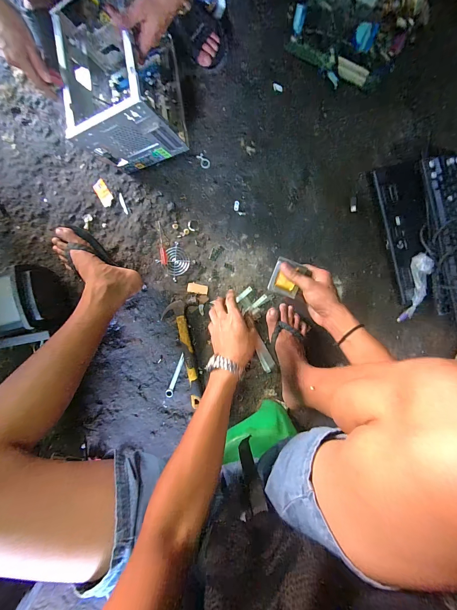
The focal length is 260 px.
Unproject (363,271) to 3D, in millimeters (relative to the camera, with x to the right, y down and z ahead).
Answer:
(354, -87, 692)

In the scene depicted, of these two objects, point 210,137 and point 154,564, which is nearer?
point 154,564

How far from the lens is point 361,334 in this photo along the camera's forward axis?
1.364 feet

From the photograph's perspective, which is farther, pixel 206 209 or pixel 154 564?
pixel 206 209

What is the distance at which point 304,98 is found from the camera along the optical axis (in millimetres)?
702

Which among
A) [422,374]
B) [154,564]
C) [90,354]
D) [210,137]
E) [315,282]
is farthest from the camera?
[210,137]

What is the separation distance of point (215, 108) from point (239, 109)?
63 millimetres

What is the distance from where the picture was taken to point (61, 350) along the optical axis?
0.491 metres

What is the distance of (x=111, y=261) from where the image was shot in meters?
0.697

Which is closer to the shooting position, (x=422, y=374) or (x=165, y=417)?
(x=422, y=374)

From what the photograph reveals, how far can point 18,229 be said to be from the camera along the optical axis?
67.8 centimetres

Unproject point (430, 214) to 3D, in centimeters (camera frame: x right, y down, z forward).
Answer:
(48.5, -21.6, 63.4)

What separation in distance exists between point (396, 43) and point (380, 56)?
0.052 meters

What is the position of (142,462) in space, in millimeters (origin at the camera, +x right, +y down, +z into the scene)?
(-152, 277, 465)

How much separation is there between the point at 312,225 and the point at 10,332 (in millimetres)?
840

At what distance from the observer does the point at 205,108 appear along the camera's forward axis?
0.695 m

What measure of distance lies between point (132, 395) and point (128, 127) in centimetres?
62.1

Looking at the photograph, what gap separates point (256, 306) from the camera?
2.250ft

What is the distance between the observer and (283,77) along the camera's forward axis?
0.699 meters

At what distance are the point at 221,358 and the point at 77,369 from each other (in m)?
0.292

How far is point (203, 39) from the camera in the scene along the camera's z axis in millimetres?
670

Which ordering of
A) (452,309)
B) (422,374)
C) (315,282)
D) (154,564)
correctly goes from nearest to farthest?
1. (422,374)
2. (154,564)
3. (315,282)
4. (452,309)

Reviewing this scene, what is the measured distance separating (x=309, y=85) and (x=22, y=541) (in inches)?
42.64
